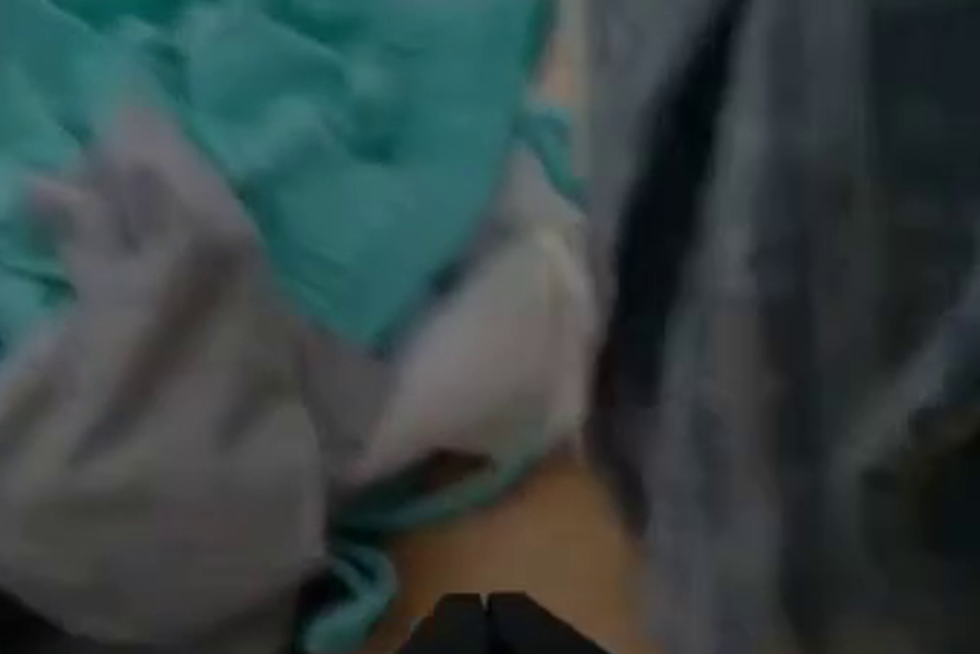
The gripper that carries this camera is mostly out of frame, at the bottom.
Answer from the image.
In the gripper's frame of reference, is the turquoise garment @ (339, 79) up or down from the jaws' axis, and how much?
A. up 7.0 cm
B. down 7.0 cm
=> A.
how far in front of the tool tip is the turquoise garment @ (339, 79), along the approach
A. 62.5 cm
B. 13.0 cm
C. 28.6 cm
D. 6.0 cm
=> C.
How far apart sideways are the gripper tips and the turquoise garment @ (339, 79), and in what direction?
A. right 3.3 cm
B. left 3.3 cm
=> B.
